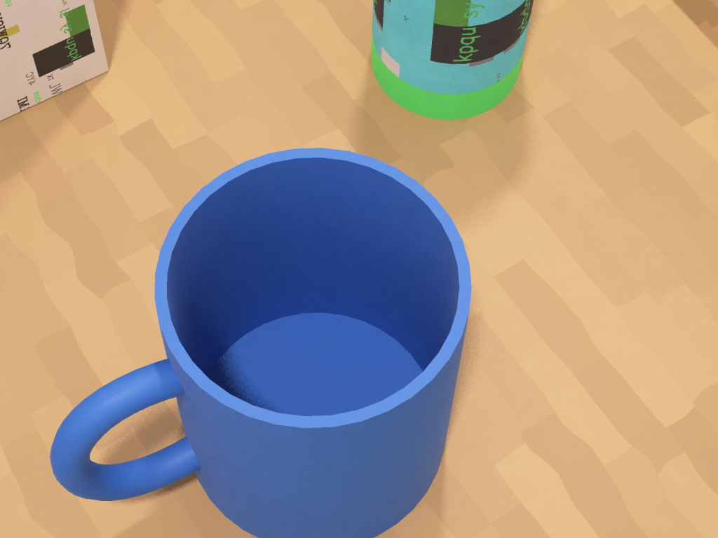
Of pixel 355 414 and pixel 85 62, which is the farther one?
pixel 85 62

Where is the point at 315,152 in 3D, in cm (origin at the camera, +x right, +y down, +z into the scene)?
(-1.1, -3.0, 38.0)

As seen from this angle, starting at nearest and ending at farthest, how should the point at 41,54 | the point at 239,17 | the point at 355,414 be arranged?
the point at 355,414 → the point at 41,54 → the point at 239,17

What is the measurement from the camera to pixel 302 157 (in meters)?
0.379

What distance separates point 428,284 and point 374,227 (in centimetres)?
2.2

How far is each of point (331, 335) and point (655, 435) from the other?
0.103 meters

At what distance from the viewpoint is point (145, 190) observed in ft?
1.582

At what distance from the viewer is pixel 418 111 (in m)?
0.496

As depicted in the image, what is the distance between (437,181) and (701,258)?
0.088 m

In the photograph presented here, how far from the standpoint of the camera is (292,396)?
44.4cm

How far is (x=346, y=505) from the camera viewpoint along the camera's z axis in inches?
15.53

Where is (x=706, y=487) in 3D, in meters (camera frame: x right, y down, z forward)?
(0.103, 0.065, 0.436)

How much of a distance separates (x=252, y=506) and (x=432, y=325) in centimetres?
7.1

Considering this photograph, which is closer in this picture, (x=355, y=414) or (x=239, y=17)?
(x=355, y=414)

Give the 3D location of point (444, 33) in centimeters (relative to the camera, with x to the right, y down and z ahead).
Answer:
(2.7, -7.3, 45.6)

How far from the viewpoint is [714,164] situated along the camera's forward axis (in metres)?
0.490

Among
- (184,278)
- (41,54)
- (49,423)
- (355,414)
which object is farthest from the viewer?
(41,54)

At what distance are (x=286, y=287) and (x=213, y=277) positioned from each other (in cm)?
3.8

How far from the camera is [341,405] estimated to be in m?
0.443

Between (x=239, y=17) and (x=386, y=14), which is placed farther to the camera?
(x=239, y=17)

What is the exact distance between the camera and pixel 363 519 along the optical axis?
40.9cm

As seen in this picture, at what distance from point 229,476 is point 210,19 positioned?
0.622ft

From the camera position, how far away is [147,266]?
46.9 centimetres
